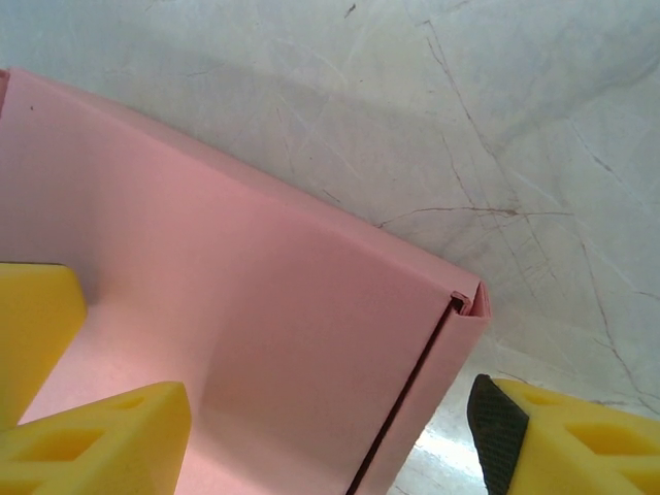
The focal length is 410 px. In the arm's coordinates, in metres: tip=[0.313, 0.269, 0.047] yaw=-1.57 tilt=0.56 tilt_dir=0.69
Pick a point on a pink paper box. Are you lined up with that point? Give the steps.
Pink paper box: pixel (317, 335)
Where the gripper would land: (331, 401)
Offset right in the image: about -0.001 m
Offset up in the image: about 0.017 m
Image right, in the arm's axes = (cos(yaw), sin(yaw)) = (cos(-1.57), sin(-1.57)) = (0.001, -1.000)
Image up, in the arm's axes = (-sin(yaw), cos(yaw)) = (1.000, 0.001)
Move = offset right * image right + offset up * image up = -0.001 * (0.001, -1.000) + 0.017 * (1.000, 0.001) = (0.017, 0.001) m
Goal = tip + move = (0.313, 0.269) + (0.017, 0.001) = (0.330, 0.270) m
Length of the move = sqrt(0.017^2 + 0.001^2) = 0.017 m
Lined up (within 0.02 m)? 0.017 < 0.02, so yes
